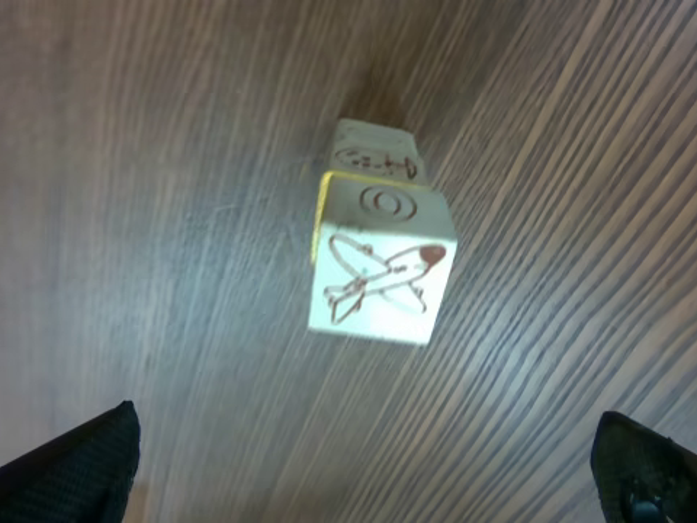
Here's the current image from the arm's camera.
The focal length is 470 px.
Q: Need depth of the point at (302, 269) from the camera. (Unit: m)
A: 0.214 m.
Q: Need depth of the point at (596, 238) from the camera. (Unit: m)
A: 0.198 m.
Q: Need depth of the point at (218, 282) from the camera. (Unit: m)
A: 0.220 m.
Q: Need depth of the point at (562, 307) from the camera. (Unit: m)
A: 0.216 m.
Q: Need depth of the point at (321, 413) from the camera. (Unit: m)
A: 0.260 m.
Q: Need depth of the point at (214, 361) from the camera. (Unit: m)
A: 0.245 m.
